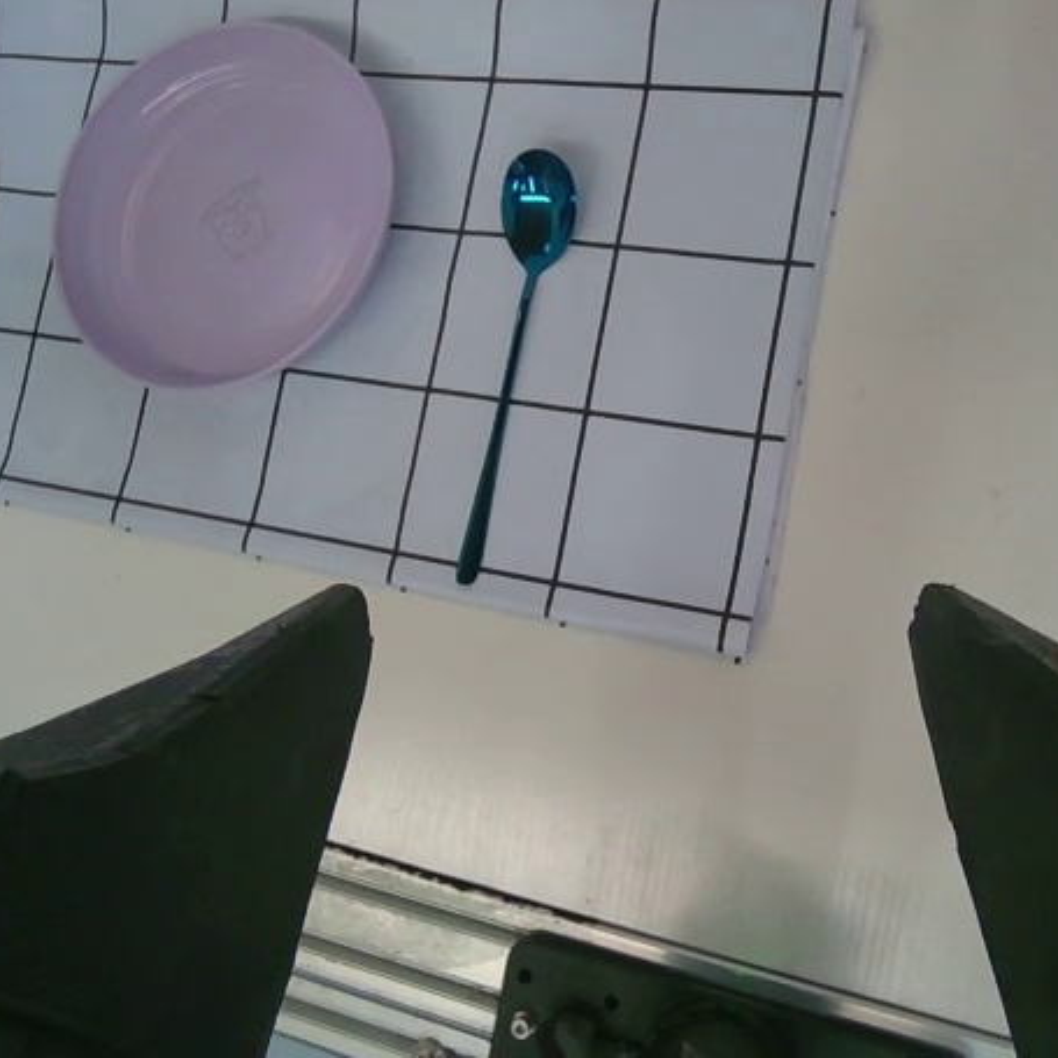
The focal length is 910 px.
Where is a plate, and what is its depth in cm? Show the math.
Pixel: (226, 198)
Opposite edges: (223, 26), (223, 382)
Span in pixels = 382 - 26 = 356 px
True span: about 19.1 cm
Distance = focal length * true span / span in pixels = 910 * 19.1 / 356 = 48.8 cm
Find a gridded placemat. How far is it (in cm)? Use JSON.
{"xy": [696, 105], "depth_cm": 43.7}
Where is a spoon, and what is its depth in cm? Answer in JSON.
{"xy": [540, 196], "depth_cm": 41.8}
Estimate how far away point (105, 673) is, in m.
0.473
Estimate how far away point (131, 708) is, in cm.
9.3
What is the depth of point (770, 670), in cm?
40.0
